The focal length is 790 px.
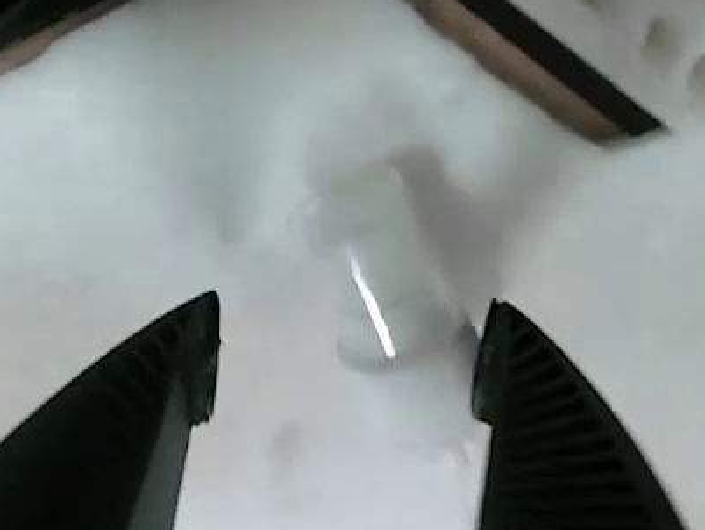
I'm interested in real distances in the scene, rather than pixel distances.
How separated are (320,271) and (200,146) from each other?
36 mm

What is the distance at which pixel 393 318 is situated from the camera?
0.159 m

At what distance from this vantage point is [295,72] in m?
0.144

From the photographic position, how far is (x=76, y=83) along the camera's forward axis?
134 mm

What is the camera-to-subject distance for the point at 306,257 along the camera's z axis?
0.523 feet

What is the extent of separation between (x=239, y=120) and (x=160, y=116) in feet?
0.048

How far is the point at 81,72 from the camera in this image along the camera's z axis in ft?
0.438

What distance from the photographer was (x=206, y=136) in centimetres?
14.4

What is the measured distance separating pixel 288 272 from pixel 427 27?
54 mm

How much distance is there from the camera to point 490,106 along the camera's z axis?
15.7 centimetres

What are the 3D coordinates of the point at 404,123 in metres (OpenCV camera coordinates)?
(0.010, -0.027, 0.154)

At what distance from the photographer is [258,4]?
137 mm

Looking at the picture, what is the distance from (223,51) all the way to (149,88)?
0.048 feet

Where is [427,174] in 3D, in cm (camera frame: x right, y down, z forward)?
(1.5, -1.8, 16.0)

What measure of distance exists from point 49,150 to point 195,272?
37mm

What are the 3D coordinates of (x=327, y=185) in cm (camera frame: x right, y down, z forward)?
(-0.5, -1.6, 15.5)

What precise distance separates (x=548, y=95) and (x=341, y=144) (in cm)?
4.2

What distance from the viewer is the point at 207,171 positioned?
147mm
